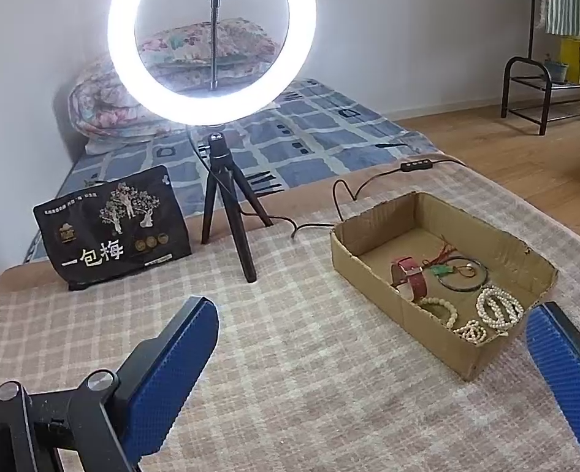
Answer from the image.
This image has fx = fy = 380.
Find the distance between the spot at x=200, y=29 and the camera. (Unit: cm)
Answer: 105.7 centimetres
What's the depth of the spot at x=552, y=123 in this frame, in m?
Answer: 1.700 metres
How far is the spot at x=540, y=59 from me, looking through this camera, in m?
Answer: 1.728 metres
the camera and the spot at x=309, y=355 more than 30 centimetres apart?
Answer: yes
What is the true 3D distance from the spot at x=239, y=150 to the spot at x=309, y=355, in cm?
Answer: 70.0 centimetres
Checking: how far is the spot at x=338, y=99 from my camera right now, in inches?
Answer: 50.8 inches
